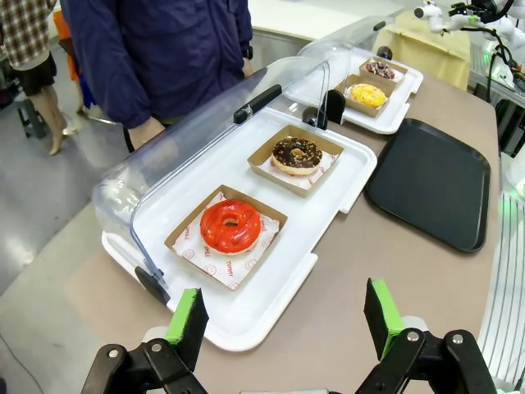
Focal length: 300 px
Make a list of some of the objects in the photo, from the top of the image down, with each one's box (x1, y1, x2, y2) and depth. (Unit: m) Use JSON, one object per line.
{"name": "yellow cloth", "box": [373, 11, 470, 90], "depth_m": 1.402}
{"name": "clear plastic cover", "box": [298, 16, 395, 58], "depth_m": 0.599}
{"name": "white plastic tray", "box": [285, 48, 423, 135], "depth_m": 0.570}
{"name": "brown cardboard box", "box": [359, 57, 408, 89], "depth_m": 0.803}
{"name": "chocolate donut", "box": [366, 62, 395, 80], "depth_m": 0.803}
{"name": "brown cardboard box", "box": [336, 75, 395, 117], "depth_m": 0.760}
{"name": "yellow frosted donut", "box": [350, 84, 386, 108], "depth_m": 0.694}
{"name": "dark stool", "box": [14, 93, 48, 139], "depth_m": 2.115}
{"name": "white plastic tray", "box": [132, 108, 377, 351], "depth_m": 0.378}
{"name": "black tray", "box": [365, 119, 491, 252], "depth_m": 0.560}
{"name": "brown cardboard box", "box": [248, 125, 344, 197], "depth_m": 0.554}
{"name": "chocolate donut", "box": [272, 137, 322, 175], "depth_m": 0.532}
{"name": "red frosted donut", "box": [200, 199, 261, 254], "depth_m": 0.432}

